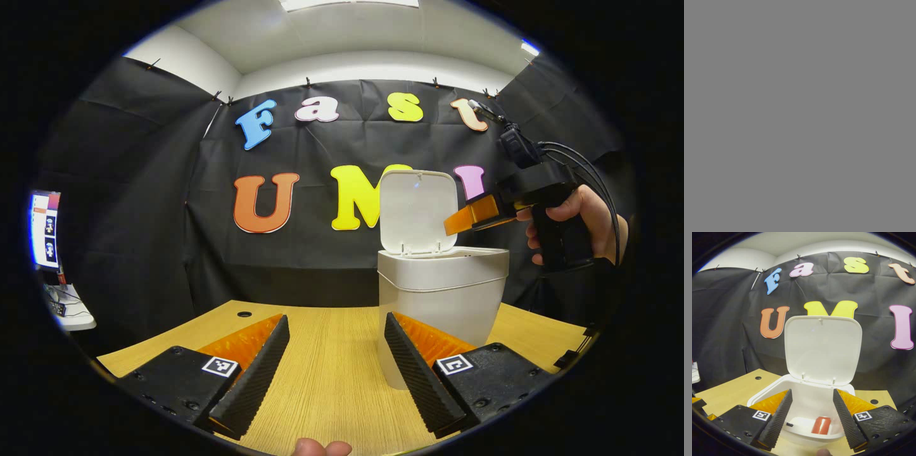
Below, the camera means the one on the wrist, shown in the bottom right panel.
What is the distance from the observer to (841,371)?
0.233 metres

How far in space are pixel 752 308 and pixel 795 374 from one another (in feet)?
3.246

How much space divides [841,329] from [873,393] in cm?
64.5

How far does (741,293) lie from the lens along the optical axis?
0.852 metres

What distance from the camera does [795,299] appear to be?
0.702m

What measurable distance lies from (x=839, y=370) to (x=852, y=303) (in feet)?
1.641

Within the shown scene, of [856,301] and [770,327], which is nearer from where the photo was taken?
[856,301]

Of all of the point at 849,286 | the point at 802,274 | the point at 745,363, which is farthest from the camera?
the point at 745,363

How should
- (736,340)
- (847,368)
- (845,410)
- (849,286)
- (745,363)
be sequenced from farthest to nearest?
(745,363)
(736,340)
(849,286)
(847,368)
(845,410)

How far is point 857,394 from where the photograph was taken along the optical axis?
1.675 ft

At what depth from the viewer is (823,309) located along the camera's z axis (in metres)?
0.604

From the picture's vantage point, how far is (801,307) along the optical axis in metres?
0.680

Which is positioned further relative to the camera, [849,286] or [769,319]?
[769,319]

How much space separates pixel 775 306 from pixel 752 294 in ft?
1.593

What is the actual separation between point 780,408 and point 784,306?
0.807 meters

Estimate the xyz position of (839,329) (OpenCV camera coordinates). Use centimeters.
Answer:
(7.9, -3.8, 21.4)

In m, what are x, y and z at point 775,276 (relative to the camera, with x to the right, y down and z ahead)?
(-0.339, -0.815, 0.794)

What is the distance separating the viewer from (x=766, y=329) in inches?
33.18

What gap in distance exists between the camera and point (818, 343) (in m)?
0.242

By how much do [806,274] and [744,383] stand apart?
1.124 m

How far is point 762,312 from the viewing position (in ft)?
2.842

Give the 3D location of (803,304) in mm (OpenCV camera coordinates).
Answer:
(-7, -323, 670)
